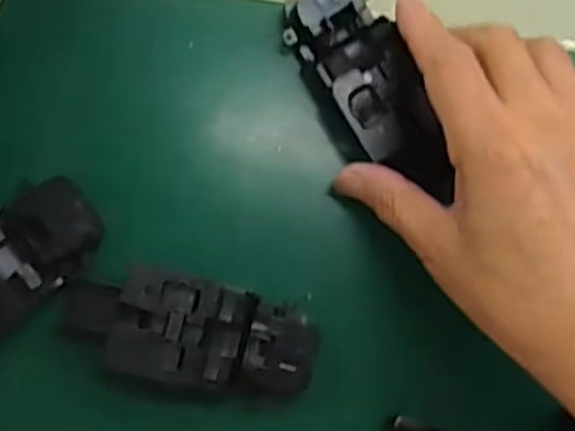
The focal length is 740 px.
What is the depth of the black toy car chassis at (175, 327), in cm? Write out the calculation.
Edges: (64, 304), (313, 367)
Actual size ≈ 10.5 cm
Apparent size = √((313 - 64)² + (367 - 304)²) = 257 px
Distance from the camera = focal length × actual size / apparent size = 740 × 10.5 / 257 = 30.2 cm
